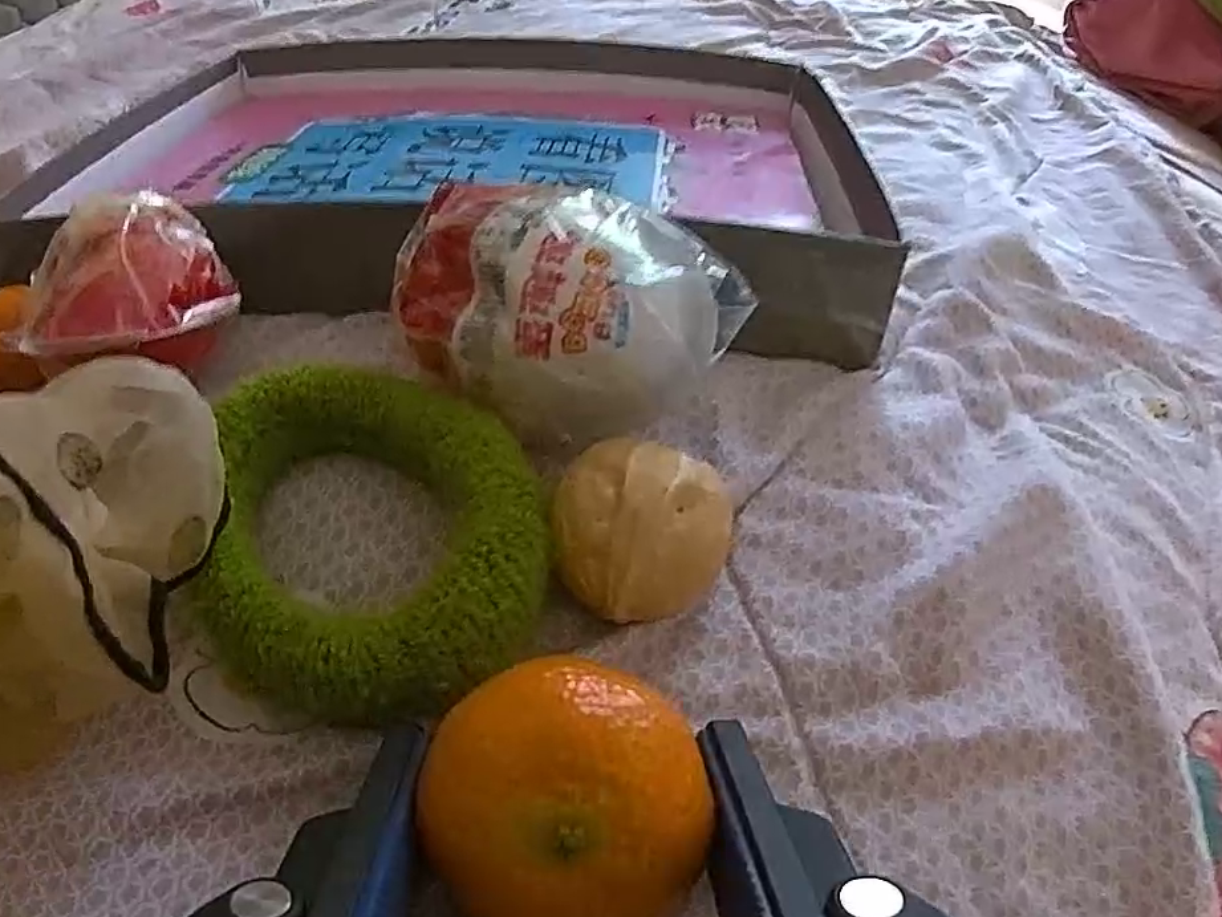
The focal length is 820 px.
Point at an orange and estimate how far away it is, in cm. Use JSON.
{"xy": [565, 814], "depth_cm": 9.1}
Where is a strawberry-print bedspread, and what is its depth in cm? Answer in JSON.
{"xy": [1067, 568], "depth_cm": 15.5}
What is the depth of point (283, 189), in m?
0.282
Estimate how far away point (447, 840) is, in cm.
9.6
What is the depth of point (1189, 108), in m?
0.584
